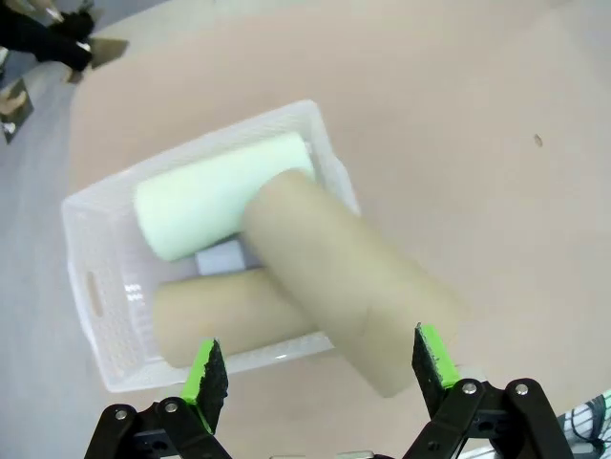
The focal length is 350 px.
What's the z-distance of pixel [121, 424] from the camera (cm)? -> The camera is 9.2 cm from pixel [121, 424].
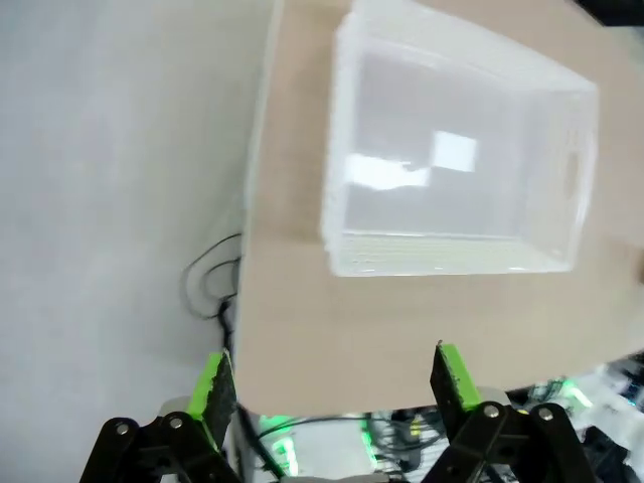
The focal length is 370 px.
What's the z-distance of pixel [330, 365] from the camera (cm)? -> The camera is 38.2 cm from pixel [330, 365].
